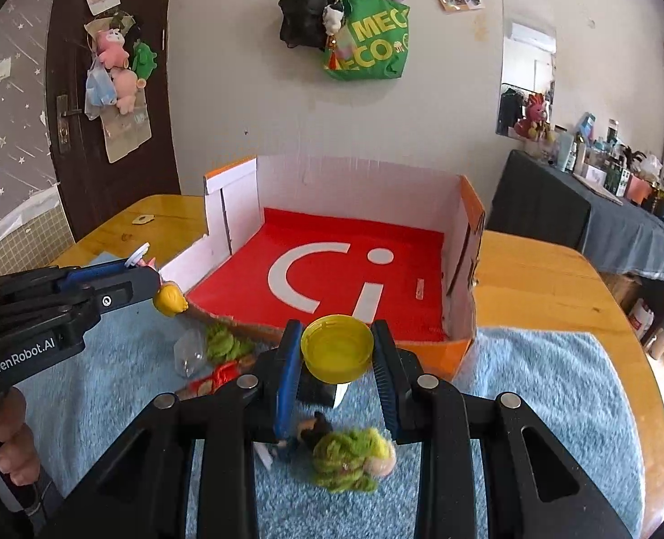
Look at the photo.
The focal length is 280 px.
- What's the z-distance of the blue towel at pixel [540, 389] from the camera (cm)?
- approx. 17.5 cm
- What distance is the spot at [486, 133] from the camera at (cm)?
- approx. 103.0 cm
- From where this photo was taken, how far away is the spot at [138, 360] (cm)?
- approx. 20.5 cm
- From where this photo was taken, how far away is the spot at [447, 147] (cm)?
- approx. 111.6 cm
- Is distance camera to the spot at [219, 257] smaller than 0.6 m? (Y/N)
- Y
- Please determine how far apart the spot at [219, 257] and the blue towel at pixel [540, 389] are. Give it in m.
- approx. 0.375 m
